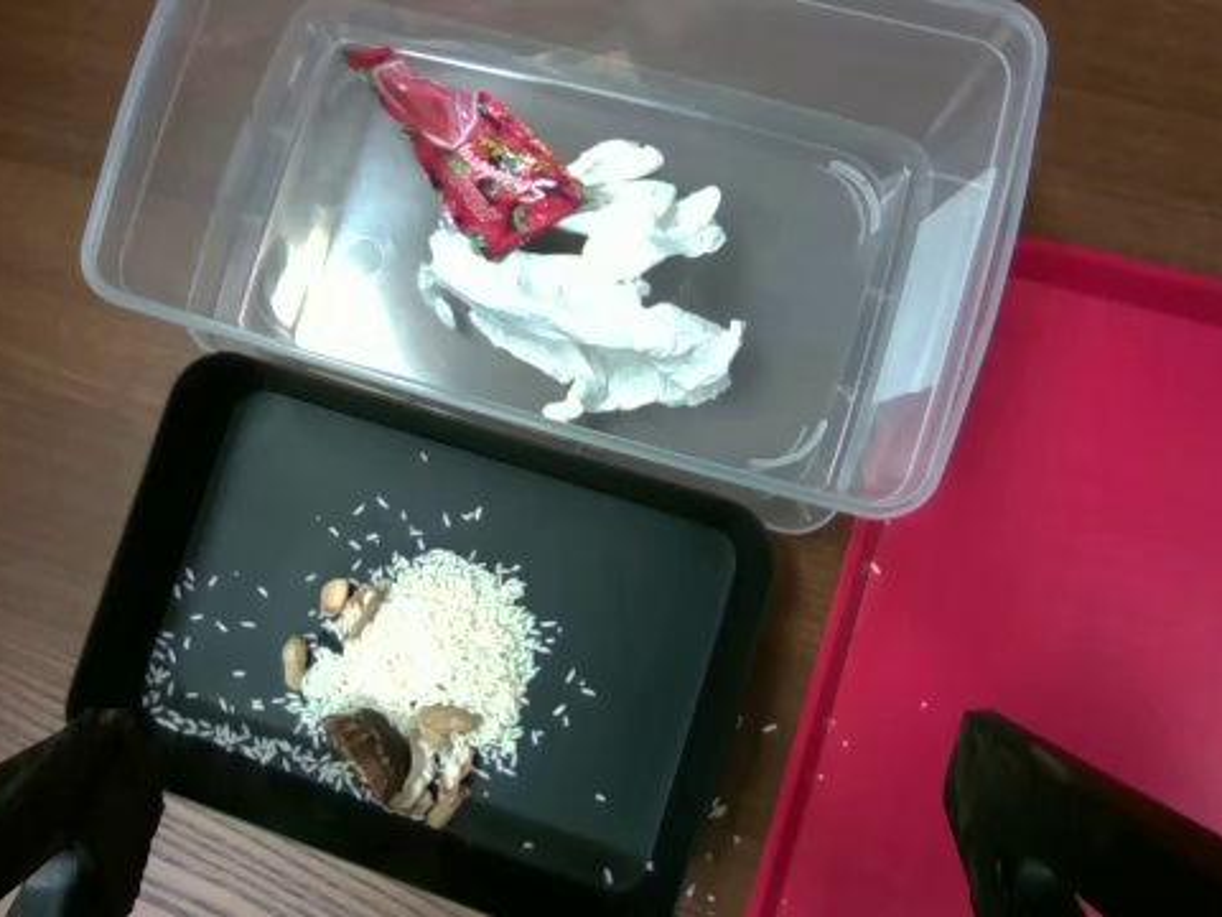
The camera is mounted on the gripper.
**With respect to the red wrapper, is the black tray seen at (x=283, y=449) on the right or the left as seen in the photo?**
left

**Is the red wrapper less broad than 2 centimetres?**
nope

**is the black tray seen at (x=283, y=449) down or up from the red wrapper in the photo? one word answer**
down

